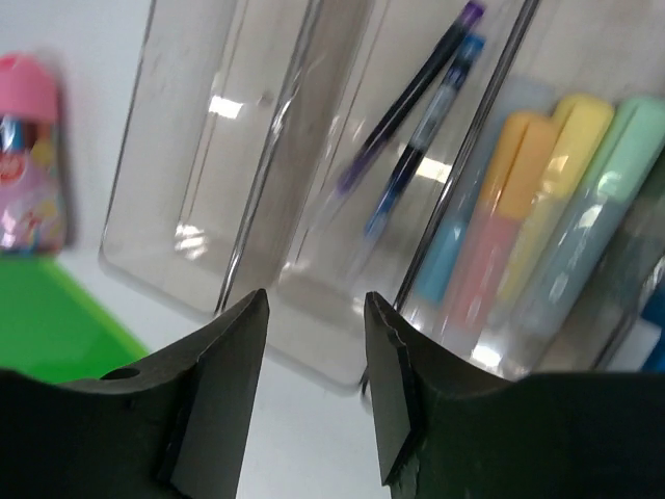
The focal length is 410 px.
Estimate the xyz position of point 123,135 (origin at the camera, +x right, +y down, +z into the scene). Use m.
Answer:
(-0.145, -0.083, 0.280)

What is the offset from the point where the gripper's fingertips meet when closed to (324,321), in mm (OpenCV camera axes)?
(1, 25, 106)

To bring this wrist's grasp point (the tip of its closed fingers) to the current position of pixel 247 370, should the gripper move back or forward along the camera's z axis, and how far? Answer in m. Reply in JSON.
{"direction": "back", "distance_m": 0.031}

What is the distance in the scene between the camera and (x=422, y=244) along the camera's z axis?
225 millimetres

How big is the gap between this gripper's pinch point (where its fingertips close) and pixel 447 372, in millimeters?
78

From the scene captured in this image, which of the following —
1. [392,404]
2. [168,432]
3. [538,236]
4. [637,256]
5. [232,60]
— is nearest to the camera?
[168,432]

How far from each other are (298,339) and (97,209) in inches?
7.00

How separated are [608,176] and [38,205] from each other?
13.10 inches

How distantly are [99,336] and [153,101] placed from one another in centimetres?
18.3

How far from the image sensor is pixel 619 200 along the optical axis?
18.3 centimetres

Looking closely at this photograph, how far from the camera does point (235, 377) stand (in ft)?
0.336

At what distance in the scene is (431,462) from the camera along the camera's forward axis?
63mm

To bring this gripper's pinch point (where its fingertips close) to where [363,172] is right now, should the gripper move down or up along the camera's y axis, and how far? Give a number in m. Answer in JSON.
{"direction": "up", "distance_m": 0.064}

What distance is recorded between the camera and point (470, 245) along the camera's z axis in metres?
0.202

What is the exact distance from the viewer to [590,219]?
18.7cm

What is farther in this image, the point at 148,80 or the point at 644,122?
the point at 148,80

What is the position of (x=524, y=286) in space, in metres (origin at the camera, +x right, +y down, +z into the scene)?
(0.095, 0.015, 0.200)

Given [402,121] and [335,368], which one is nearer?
[402,121]

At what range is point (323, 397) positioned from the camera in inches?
10.39

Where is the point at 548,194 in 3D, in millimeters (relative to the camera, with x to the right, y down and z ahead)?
(100, -28, 188)

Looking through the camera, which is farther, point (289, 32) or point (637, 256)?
point (289, 32)

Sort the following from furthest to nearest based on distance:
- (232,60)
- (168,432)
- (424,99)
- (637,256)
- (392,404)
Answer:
(232,60)
(424,99)
(637,256)
(392,404)
(168,432)

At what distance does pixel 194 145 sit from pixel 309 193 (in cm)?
8.7

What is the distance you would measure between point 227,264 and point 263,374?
3.08 inches

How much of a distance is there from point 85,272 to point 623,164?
1.142 ft

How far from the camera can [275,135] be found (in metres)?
0.245

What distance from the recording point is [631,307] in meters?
0.162
